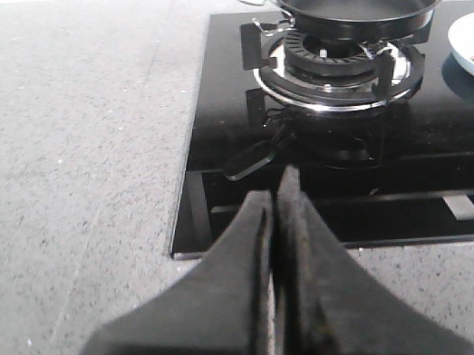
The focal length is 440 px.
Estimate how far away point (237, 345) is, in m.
0.053
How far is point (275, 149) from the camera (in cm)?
37.9
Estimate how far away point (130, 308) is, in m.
0.269
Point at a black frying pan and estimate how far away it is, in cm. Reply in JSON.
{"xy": [348, 2], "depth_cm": 49.0}
